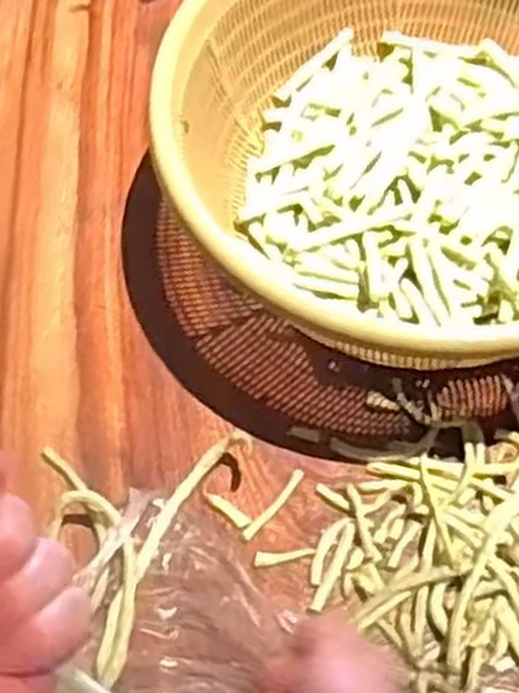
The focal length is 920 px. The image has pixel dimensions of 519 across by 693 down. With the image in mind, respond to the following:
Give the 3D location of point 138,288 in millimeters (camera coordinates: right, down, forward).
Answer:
(-81, -37, 626)

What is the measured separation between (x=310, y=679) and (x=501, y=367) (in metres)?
0.27

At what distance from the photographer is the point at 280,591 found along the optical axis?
51.7 cm

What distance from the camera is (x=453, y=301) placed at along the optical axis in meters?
0.55

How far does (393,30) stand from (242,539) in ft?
1.25

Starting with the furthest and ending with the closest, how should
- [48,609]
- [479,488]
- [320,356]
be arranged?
[320,356] → [479,488] → [48,609]

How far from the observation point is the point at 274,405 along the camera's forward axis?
1.919ft

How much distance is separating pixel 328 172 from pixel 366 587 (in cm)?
27.1

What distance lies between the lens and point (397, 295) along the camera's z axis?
55.3 centimetres

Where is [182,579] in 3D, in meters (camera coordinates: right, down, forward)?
(-0.045, 0.136, 0.524)

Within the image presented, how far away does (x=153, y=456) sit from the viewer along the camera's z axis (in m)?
0.57

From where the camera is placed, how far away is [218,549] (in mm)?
528

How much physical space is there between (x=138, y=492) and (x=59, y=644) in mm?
254

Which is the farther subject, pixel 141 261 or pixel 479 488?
pixel 141 261

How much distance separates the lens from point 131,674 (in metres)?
0.49

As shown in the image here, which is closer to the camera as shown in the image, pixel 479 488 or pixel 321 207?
pixel 479 488

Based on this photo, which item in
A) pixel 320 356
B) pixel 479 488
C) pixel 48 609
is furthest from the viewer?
pixel 320 356

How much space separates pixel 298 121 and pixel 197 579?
12.64 inches

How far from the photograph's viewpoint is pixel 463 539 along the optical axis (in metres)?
0.52

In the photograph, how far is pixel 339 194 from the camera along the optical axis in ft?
1.99

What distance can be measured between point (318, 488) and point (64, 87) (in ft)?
1.21

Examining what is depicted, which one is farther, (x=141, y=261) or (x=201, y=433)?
(x=141, y=261)

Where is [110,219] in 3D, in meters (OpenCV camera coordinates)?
(-0.103, -0.085, 0.653)
